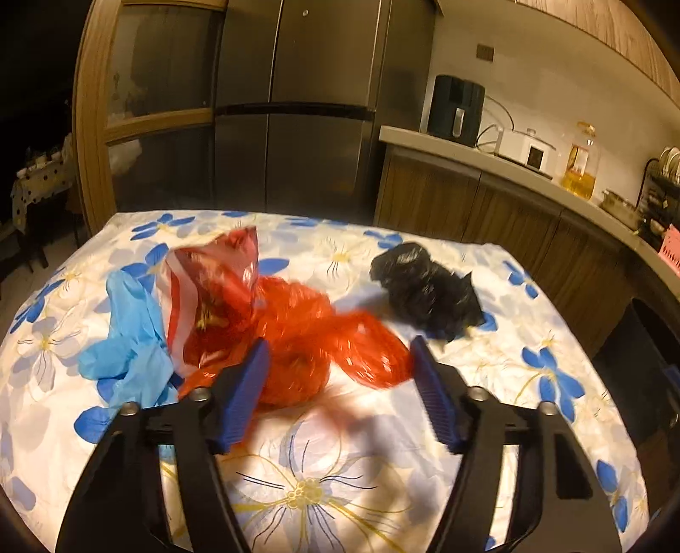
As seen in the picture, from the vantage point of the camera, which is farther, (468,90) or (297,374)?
(468,90)

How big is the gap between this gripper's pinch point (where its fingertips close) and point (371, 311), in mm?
108

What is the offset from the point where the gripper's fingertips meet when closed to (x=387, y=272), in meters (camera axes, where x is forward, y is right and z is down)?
(0.071, 0.039, -0.039)

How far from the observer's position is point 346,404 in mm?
157

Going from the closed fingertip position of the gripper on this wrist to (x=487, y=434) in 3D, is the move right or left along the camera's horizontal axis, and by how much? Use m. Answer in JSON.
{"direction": "right", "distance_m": 0.040}

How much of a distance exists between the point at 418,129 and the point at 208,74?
1058 mm

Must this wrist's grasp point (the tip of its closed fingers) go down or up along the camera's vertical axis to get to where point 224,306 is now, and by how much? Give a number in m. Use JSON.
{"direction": "up", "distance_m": 0.021}

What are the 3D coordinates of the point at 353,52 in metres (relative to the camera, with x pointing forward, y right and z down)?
(0.537, 0.043, -0.635)

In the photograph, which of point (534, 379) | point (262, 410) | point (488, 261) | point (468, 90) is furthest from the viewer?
point (468, 90)

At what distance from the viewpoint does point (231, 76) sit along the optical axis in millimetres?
742

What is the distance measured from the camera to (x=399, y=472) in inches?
4.73

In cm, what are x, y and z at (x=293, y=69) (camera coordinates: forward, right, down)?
(63.4, -14.2, -66.5)

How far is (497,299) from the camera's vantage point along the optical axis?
305 mm

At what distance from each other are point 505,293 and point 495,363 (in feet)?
0.568

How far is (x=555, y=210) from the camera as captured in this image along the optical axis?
0.580 meters

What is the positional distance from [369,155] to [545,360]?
2.385ft

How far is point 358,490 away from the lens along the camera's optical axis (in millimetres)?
110

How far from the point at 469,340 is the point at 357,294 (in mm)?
116

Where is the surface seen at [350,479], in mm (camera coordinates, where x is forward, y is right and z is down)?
(115, 7, 112)

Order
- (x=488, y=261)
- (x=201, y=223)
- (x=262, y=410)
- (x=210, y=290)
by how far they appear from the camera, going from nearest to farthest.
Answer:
(x=210, y=290)
(x=262, y=410)
(x=201, y=223)
(x=488, y=261)

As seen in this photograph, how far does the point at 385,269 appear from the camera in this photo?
0.664 ft

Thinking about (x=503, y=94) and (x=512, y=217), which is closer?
(x=512, y=217)

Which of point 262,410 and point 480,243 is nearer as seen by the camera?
point 262,410

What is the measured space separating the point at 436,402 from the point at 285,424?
0.327ft

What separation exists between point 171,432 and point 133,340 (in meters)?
0.122

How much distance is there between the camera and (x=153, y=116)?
68.3 cm

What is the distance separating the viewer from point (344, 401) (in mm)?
159
